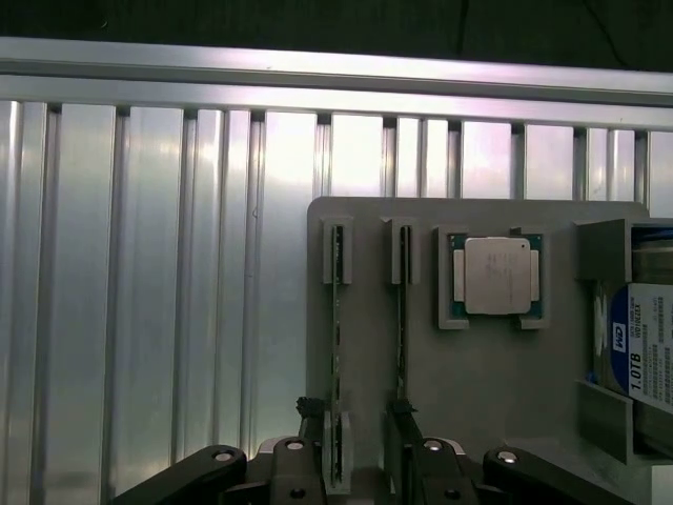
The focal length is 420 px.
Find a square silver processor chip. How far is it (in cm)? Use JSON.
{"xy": [496, 281], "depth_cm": 22.9}
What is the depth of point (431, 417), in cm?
23.9
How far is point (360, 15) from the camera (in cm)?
112.3
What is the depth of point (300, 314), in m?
0.242
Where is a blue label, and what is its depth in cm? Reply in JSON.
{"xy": [617, 321], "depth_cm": 22.0}
